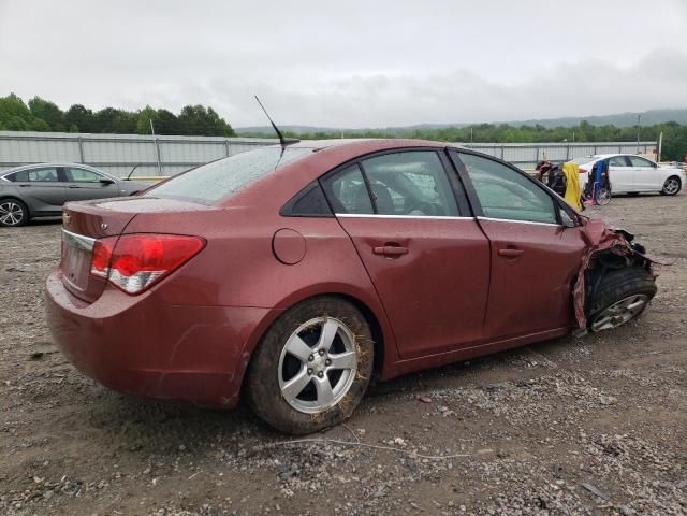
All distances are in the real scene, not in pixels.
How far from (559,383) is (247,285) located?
7.10 ft

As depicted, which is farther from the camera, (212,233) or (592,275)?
(592,275)

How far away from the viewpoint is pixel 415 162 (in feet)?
11.2

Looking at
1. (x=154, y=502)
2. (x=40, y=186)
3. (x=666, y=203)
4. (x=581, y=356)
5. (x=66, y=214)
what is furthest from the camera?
(x=666, y=203)

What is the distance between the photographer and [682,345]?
4.21 meters

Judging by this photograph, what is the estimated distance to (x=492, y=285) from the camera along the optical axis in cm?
344

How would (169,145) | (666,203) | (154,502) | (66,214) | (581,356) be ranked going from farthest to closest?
1. (169,145)
2. (666,203)
3. (581,356)
4. (66,214)
5. (154,502)

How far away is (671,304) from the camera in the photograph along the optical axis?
17.2ft

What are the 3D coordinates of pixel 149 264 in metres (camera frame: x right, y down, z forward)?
(-0.82, 0.03, 2.43)

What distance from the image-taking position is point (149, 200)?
300cm

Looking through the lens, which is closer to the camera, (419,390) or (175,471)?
(175,471)

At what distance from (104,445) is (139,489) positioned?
1.52ft

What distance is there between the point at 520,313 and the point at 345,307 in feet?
4.53

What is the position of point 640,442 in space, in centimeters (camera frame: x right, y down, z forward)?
(149, 92, 287)

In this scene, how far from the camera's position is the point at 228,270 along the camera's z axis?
8.25ft

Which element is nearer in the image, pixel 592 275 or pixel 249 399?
pixel 249 399

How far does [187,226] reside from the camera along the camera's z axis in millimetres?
2516

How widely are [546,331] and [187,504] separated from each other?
2610 mm

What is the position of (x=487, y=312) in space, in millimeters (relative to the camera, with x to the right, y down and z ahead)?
(874, 328, 3465)

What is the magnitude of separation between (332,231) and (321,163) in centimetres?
40

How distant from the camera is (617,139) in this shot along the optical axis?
33656 millimetres

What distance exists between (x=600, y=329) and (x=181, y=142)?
21040mm

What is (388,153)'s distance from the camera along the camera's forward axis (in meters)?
3.29
